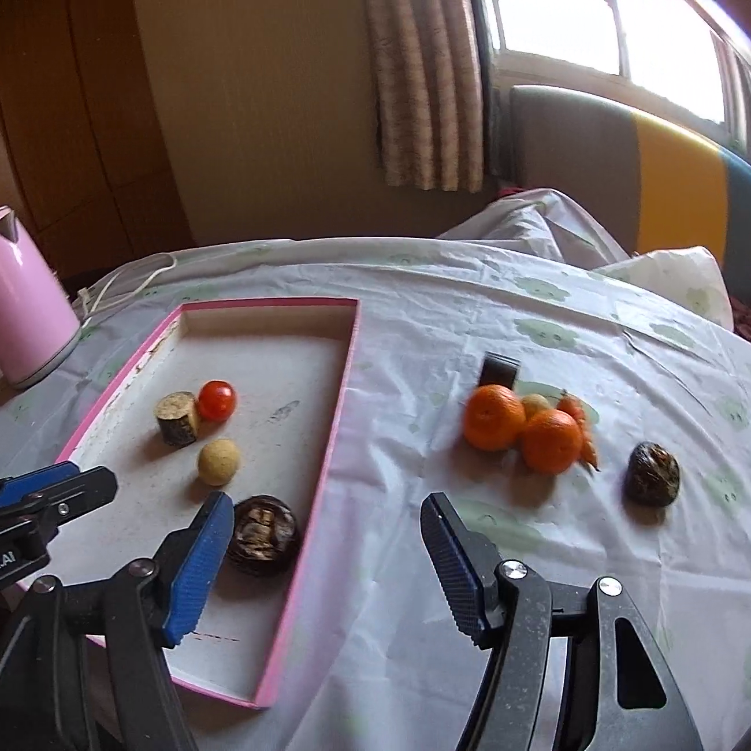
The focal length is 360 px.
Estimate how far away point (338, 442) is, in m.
0.227
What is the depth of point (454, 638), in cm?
13.0
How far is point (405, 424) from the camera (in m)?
0.232
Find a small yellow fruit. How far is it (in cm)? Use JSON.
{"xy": [535, 402], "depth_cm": 20.3}
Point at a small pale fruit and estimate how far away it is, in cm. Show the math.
Location: (218, 460)
Edge pixels: (197, 462), (239, 462)
Size in the image = 239 - 197 = 42 px
Real size ≈ 2.5 cm
Depth = focal length * real size / size in the image = 360 * 2.5 / 42 = 21.4 cm
